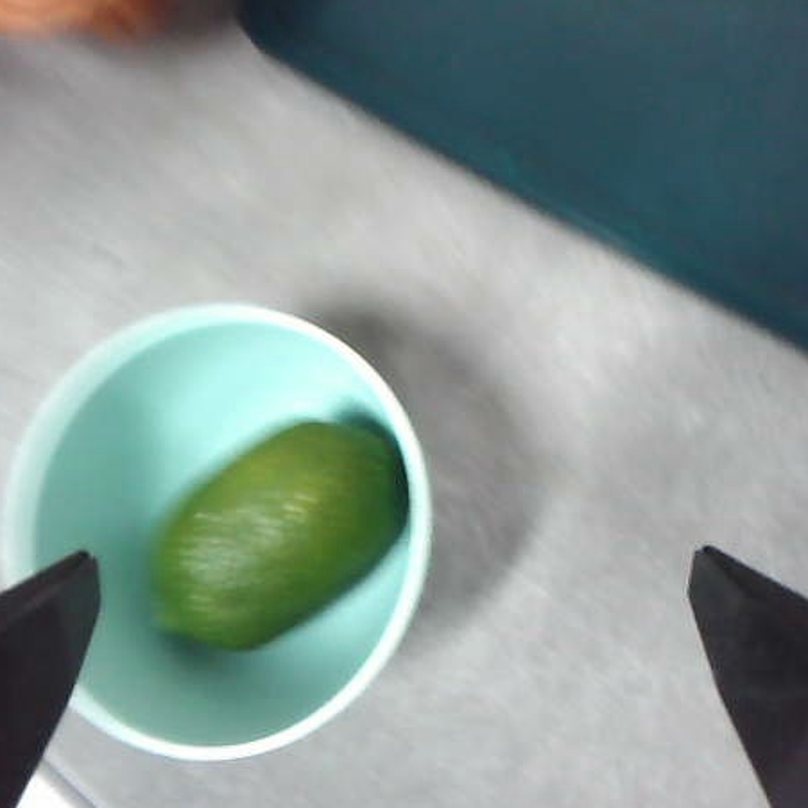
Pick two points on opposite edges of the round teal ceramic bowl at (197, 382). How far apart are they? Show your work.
Real size ≈ 12.2 cm
Edge pixels: (118, 333), (325, 720)
Apparent size = √((325 - 118)² + (720 - 333)²) = 439 px
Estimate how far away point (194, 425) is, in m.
0.268
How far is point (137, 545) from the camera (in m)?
0.258
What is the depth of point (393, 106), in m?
0.287
